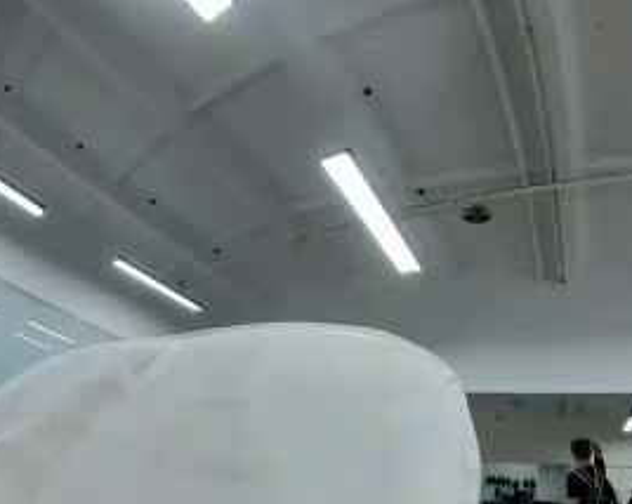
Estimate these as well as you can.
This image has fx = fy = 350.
Between the point at column 189, row 104 and the point at column 272, row 250, the nearer to the camera turns out to be the point at column 189, row 104.
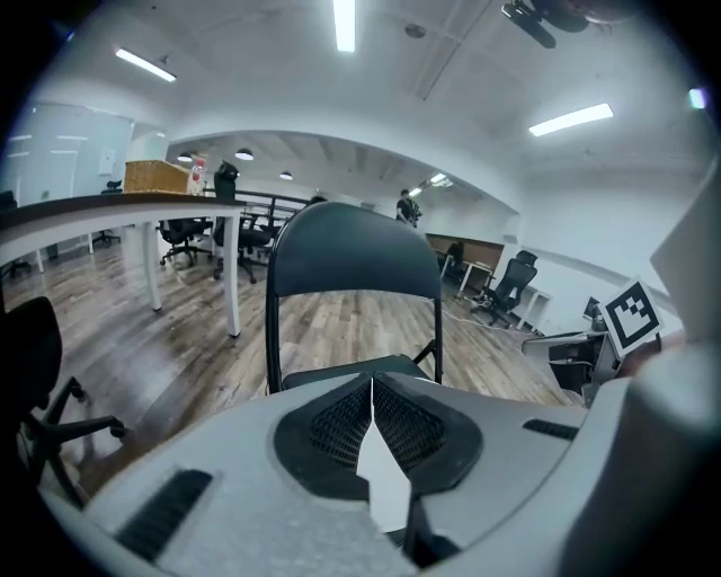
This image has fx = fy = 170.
Between the chair at pixel column 349, row 254 and the point at column 392, row 334, the nearer to the camera turns out to be the chair at pixel column 349, row 254.
